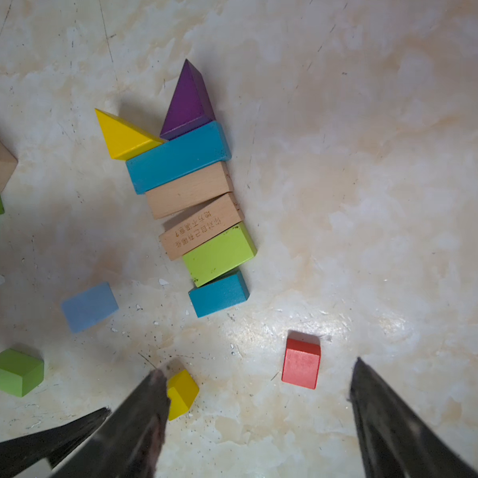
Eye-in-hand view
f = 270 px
Q1. If a zoomed-in crop is centered on the teal block at (219, 292) and I want it on the red cube at (301, 364) instead, which way do I slide the crop, right or left?
A1. right

Q2. Suppose the red cube at (301, 364) leans over sideways onto the teal block at (219, 292). Which side of the red cube at (301, 364) should be propped, left or right, camera's view?
A2. left

